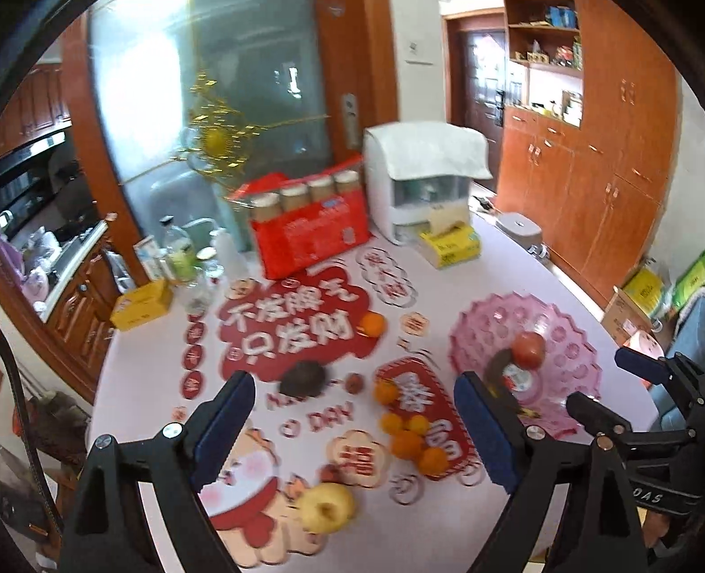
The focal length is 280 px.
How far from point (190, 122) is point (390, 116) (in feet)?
1.700

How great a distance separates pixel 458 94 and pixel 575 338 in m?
3.234

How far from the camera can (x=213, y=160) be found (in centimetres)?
58.8

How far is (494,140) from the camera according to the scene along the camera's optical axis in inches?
93.02

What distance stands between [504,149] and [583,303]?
1.336 m

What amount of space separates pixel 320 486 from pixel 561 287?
661 mm

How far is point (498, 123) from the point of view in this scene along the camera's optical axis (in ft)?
7.200

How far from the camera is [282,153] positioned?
25.70 inches

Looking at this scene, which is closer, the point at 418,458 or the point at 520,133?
the point at 418,458

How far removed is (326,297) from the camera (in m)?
0.577

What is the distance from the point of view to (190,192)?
619 mm

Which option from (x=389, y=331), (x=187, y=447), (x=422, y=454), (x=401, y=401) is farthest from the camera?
(x=389, y=331)

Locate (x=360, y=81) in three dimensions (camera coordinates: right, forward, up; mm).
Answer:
(20, 567, 530)

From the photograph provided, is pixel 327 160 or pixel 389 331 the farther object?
pixel 327 160

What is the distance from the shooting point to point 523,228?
4.386 feet

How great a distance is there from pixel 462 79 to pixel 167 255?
338.8cm

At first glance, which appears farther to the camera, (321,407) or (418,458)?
(321,407)

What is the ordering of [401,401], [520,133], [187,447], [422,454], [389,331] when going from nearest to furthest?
[187,447], [422,454], [401,401], [389,331], [520,133]

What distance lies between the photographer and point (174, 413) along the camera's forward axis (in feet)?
1.254

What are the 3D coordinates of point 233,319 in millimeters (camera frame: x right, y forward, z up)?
(-254, 550, -69)

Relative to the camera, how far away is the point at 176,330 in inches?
21.14

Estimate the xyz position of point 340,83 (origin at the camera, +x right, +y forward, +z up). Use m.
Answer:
(-0.028, 0.558, 0.515)

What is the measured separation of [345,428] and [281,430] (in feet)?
0.321
